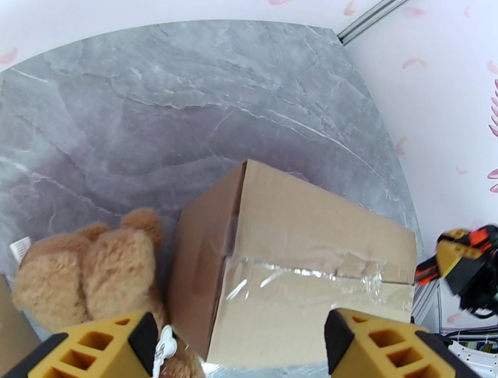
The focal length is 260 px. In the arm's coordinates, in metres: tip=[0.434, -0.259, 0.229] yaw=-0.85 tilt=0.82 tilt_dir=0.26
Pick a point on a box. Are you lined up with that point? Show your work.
Box: pixel (276, 251)
Spot straight below the gripper: (162, 276)
Error right in the image ≈ 0.045 m
Error up in the image ≈ 0.028 m
Image right, in the arm's axes = (cos(yaw), sin(yaw)) = (cos(-0.85), sin(-0.85)) = (0.660, -0.751)
Image up, in the arm's axes = (-sin(yaw), cos(yaw)) = (0.751, 0.660)
Move = error right · image right + error up · image up = 0.045 · (0.660, -0.751) + 0.028 · (0.751, 0.660) = (0.051, -0.015) m
New position = tip + move = (0.434, -0.259) + (0.051, -0.015) = (0.485, -0.274) m
Distance to move = √(0.051² + (-0.015)²) = 0.053 m
Lined up (within 0.02 m)? 0.053 ≥ 0.02, so no
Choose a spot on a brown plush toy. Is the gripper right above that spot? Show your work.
Brown plush toy: pixel (92, 273)
Spot straight below the gripper: (162, 276)
Error right in the image ≈ -0.068 m
Error up in the image ≈ 0.009 m
Image right, in the arm's axes = (cos(yaw), sin(yaw)) = (cos(-0.85), sin(-0.85)) = (0.660, -0.751)
Image up, in the arm's axes = (-sin(yaw), cos(yaw)) = (0.751, 0.660)
Move = error right · image right + error up · image up = -0.068 · (0.660, -0.751) + 0.009 · (0.751, 0.660) = (-0.038, 0.057) m
New position = tip + move = (0.434, -0.259) + (-0.038, 0.057) = (0.396, -0.202) m
Distance to move = √((-0.038)² + 0.057²) = 0.069 m
Lined up (within 0.02 m)? 0.069 ≥ 0.02, so no
